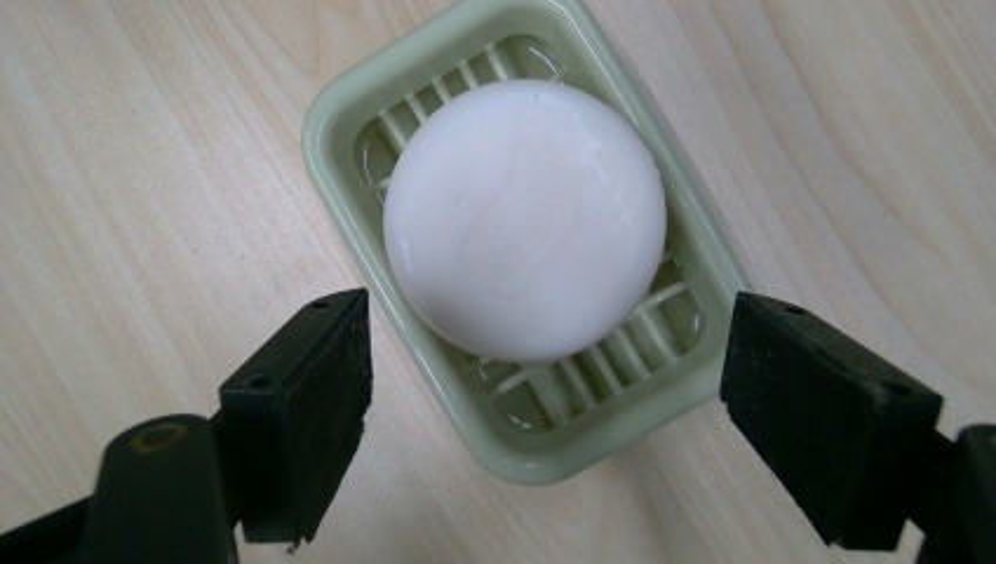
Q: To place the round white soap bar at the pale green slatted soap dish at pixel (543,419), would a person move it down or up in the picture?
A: down
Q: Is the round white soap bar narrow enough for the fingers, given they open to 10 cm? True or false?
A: true
